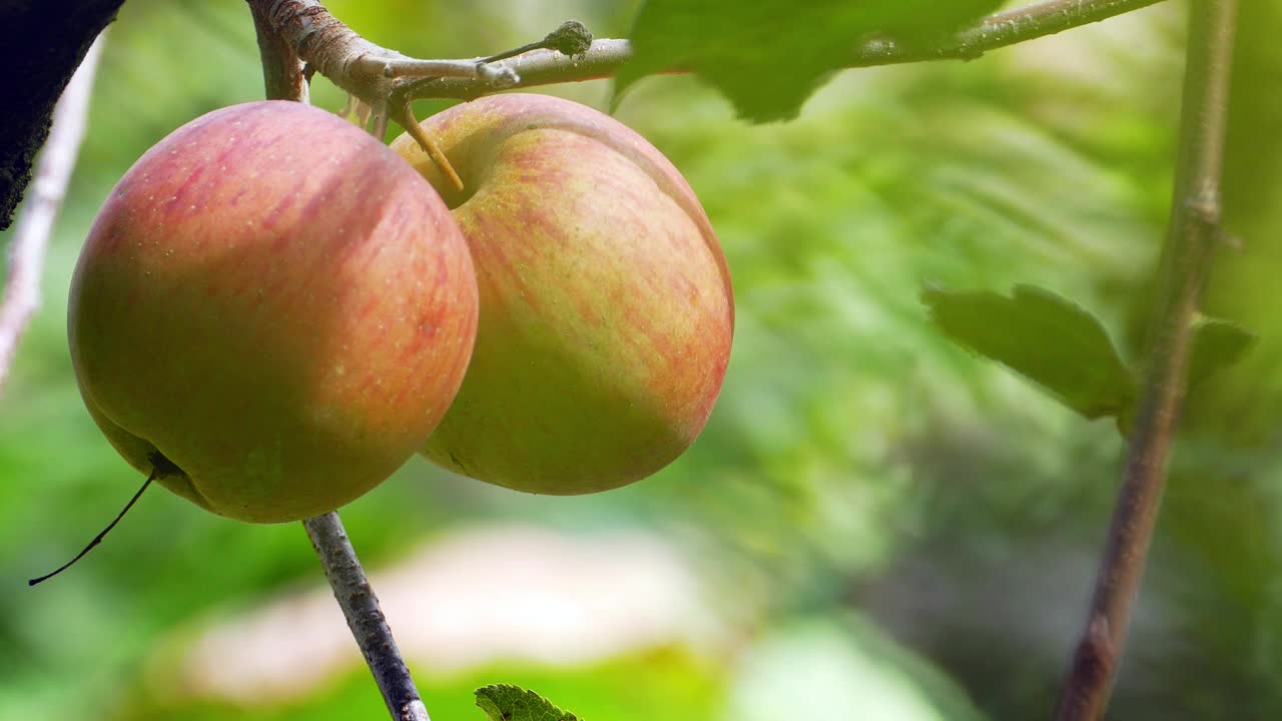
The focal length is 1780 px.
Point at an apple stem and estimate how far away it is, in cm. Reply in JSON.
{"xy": [429, 145], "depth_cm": 34.7}
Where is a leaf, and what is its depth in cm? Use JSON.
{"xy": [1040, 343], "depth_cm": 28.0}
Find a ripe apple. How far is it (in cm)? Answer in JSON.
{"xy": [272, 313], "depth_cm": 30.1}
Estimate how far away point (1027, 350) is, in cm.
28.0
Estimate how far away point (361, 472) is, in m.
0.32
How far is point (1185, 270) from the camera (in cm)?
24.4
